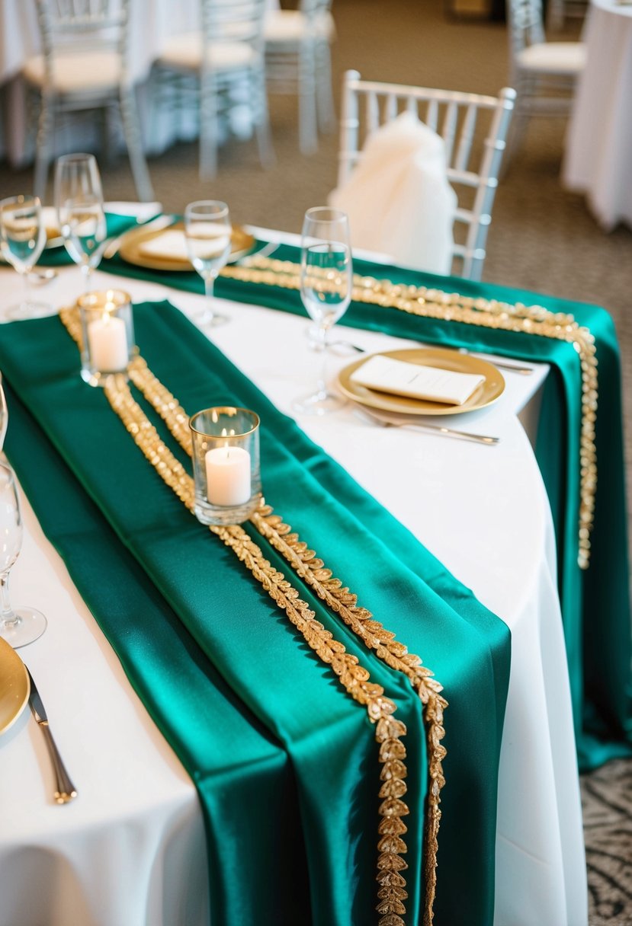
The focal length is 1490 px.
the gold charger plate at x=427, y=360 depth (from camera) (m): 1.9
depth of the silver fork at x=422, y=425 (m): 1.7
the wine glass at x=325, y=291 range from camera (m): 1.7
